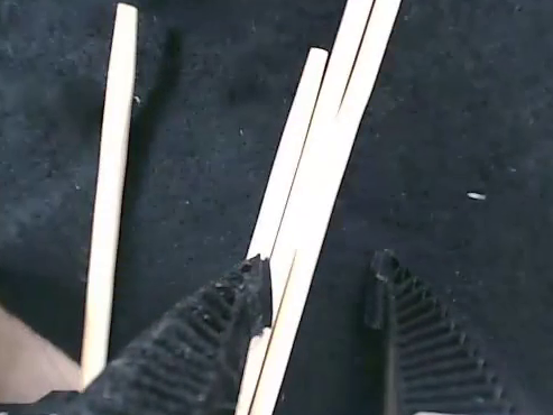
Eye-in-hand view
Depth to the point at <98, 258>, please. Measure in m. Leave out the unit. 0.137
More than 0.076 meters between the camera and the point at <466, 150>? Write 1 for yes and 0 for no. 1
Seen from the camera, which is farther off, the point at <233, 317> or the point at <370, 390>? point at <370, 390>
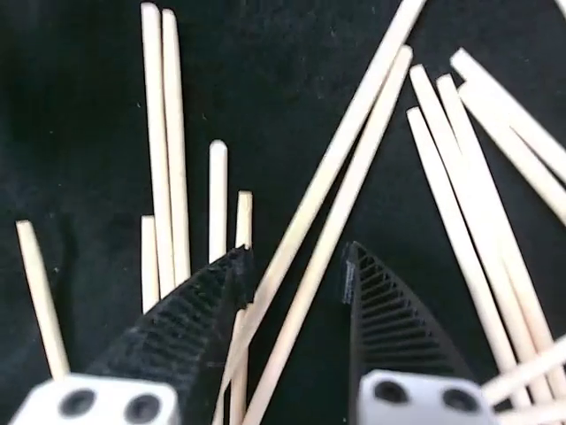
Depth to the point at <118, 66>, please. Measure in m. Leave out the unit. 0.145
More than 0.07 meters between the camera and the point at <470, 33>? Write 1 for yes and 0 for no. 1
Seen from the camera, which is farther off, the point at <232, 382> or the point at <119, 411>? point at <232, 382>
